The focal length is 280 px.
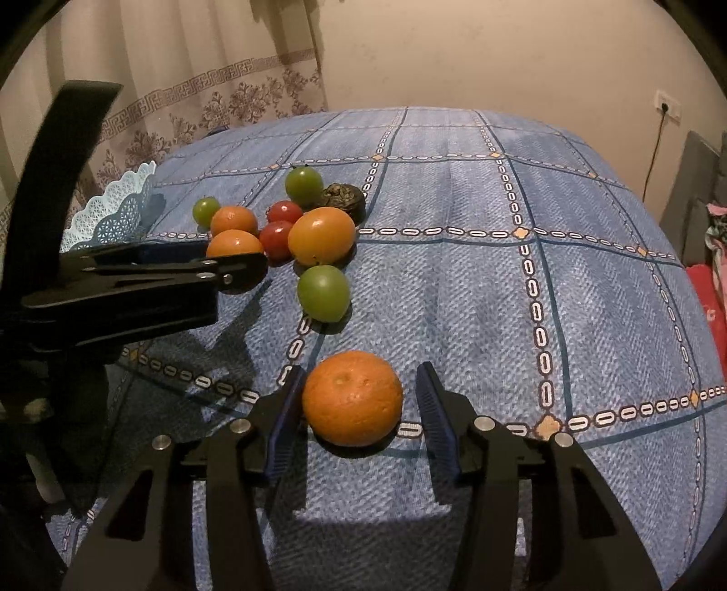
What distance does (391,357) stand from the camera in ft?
0.43

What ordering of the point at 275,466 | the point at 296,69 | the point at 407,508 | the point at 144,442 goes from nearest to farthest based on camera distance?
1. the point at 275,466
2. the point at 407,508
3. the point at 144,442
4. the point at 296,69

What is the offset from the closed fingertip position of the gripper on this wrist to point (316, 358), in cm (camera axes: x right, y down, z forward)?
(-2.4, -0.7, 0.9)

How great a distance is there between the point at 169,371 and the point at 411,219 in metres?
0.20

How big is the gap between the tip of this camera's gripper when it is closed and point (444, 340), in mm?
43

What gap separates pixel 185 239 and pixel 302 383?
0.710 feet

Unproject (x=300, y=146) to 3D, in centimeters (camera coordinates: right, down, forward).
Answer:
(-8.1, -20.6, 32.8)

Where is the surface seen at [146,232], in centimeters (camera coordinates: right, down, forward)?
(-25.6, -8.2, 25.6)

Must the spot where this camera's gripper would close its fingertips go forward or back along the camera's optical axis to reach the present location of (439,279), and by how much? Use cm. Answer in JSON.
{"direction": "forward", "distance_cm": 2.7}

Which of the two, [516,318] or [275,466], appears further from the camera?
[516,318]

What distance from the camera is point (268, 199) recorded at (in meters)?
0.25

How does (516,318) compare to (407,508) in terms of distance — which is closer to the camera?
(407,508)

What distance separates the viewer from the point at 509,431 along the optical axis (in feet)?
0.22

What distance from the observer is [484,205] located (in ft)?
0.64

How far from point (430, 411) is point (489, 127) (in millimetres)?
386

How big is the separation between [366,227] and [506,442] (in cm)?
16.7

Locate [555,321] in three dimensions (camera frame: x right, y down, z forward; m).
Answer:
(0.104, 0.011, 0.123)

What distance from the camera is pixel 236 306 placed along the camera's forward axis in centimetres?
16.8

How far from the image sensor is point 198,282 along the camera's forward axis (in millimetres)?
93

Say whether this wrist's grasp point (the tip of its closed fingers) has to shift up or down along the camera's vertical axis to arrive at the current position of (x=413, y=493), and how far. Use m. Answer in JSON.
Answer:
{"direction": "down", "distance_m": 0.040}

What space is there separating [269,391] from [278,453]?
0.06 m

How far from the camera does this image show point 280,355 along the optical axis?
142 mm

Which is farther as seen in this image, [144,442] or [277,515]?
[144,442]

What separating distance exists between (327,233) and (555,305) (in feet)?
0.45

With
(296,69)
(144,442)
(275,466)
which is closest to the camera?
(275,466)

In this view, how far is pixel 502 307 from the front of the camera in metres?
0.14

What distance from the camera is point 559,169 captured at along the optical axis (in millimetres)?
219
